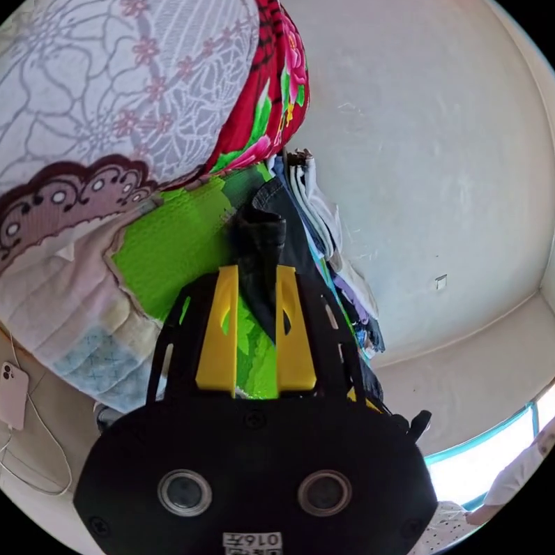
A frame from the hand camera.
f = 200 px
Who is nearer to the camera, pixel (371, 198) or pixel (351, 135)? Answer: Pixel (351, 135)
Say whether pixel (413, 279) sits closer to the lens than pixel (344, 189) does. Write 1 for yes and 0 for no. Answer: 0
Please compare pixel (268, 166) and pixel (302, 131) and say which is nearer to the camera. Answer: Pixel (268, 166)
What's the distance to pixel (356, 166) from the camera position? Answer: 968 mm
distance from pixel (268, 166) to pixel (302, 131)? Answer: 487 mm
Roughly how far is pixel (351, 135) from pixel (413, 279) in the actual scene? Answer: 1156 mm
